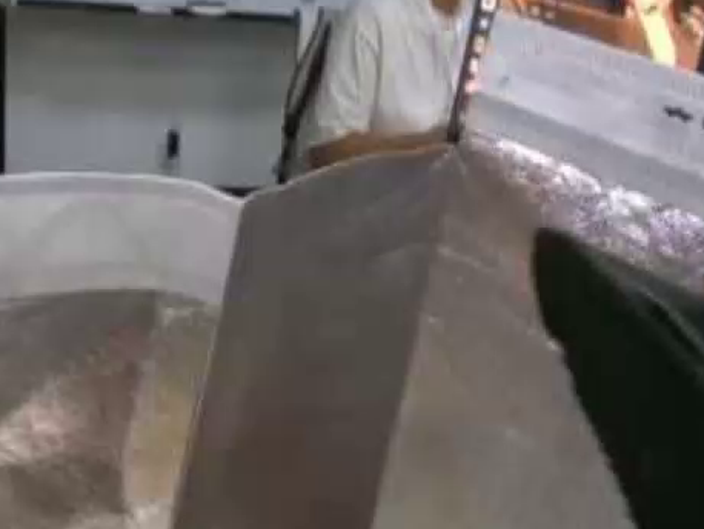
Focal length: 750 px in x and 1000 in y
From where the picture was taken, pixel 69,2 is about 2.4m away.
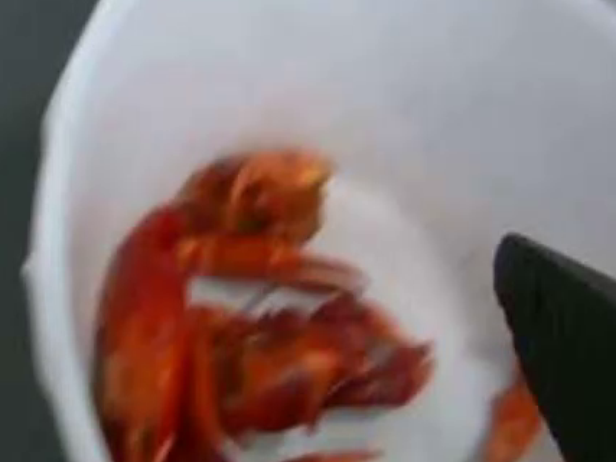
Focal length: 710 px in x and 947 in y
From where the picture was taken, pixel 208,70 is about 0.2m away.
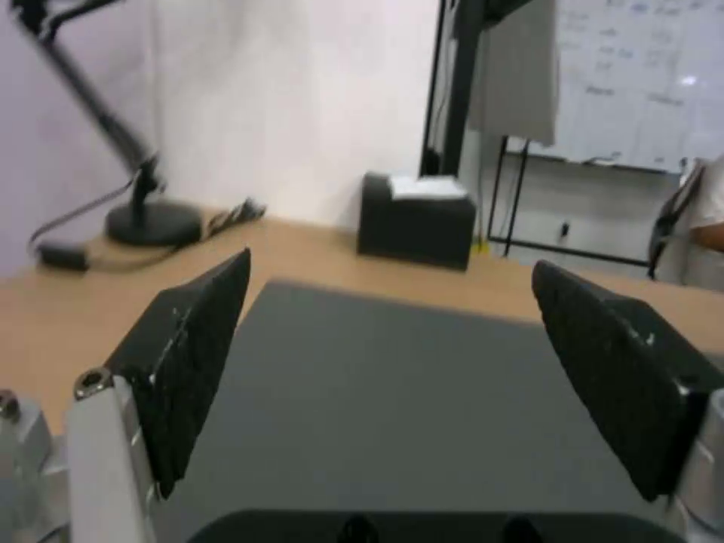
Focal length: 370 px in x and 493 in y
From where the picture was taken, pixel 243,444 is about 0.3m away.
